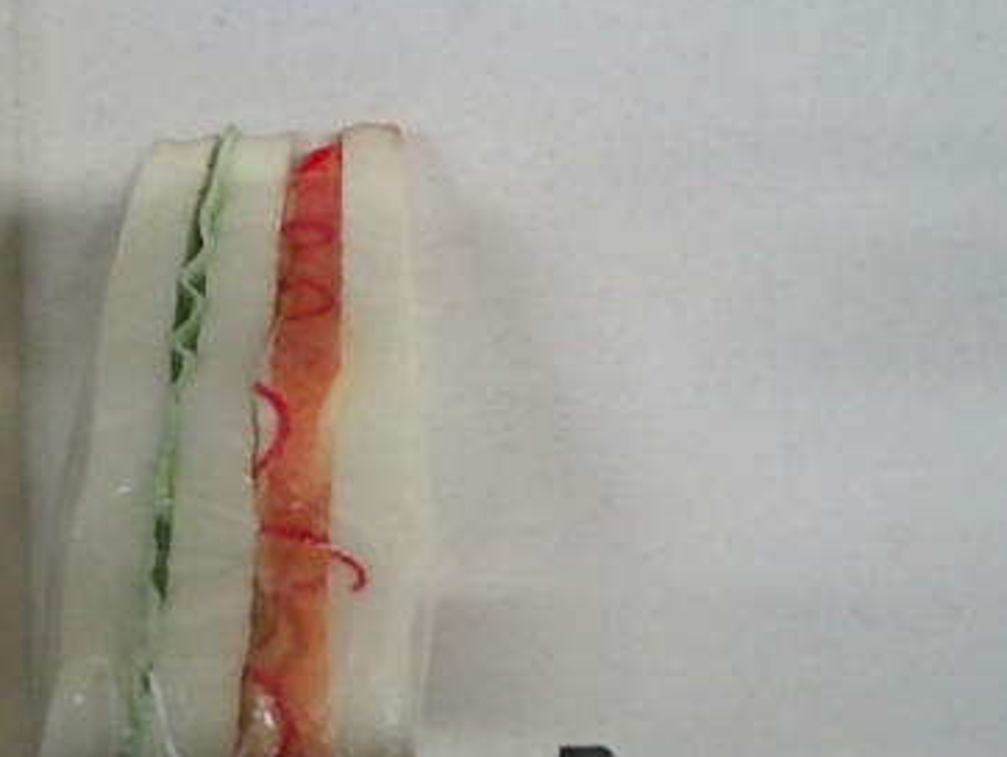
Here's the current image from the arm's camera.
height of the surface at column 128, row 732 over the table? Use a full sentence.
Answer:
The surface at column 128, row 732 is 8.4 centimetres above the table.
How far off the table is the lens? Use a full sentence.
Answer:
The lens's height over the table is 21.3 centimetres.
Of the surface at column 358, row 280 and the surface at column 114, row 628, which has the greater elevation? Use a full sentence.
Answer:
The one that's higher is the surface at column 114, row 628.
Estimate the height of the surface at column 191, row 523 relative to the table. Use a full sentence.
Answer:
Relative to the table, the height of the surface at column 191, row 523 is 6.2 centimetres.
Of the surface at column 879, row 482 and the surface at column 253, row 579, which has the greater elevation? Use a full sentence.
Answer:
Of the surface at column 879, row 482 and the surface at column 253, row 579, the surface at column 253, row 579 is higher.
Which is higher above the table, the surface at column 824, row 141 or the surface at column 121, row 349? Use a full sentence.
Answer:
Of the surface at column 824, row 141 and the surface at column 121, row 349, the surface at column 121, row 349 is higher.
